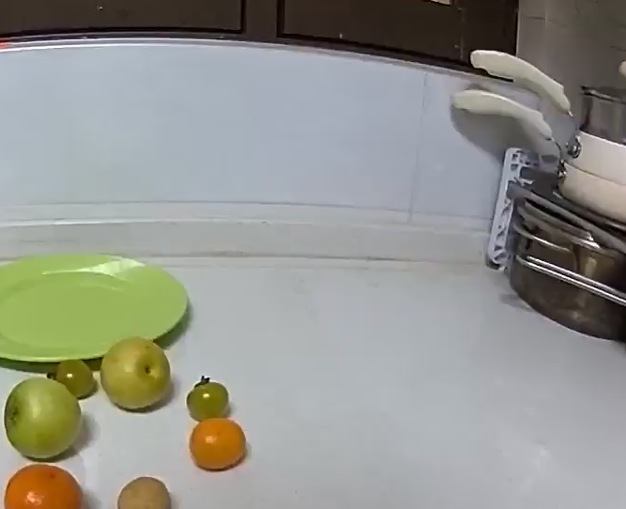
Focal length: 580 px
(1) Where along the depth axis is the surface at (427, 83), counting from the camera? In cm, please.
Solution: 70.6 cm
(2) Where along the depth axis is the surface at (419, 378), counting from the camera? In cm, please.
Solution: 48.6 cm
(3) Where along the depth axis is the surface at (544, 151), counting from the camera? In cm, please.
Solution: 78.8 cm
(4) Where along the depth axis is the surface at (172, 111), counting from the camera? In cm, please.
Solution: 62.7 cm
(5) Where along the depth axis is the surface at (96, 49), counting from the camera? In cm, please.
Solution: 57.6 cm
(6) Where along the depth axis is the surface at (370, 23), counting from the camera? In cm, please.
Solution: 72.6 cm
